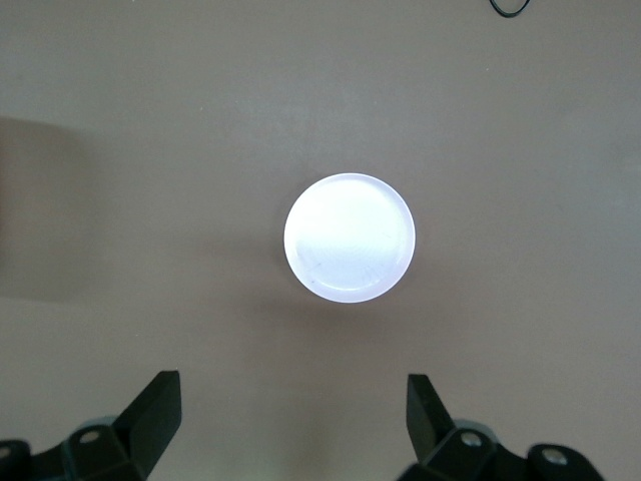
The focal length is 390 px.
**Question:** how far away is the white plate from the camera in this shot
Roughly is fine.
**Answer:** around 0.55 meters

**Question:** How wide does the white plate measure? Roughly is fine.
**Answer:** around 0.18 meters

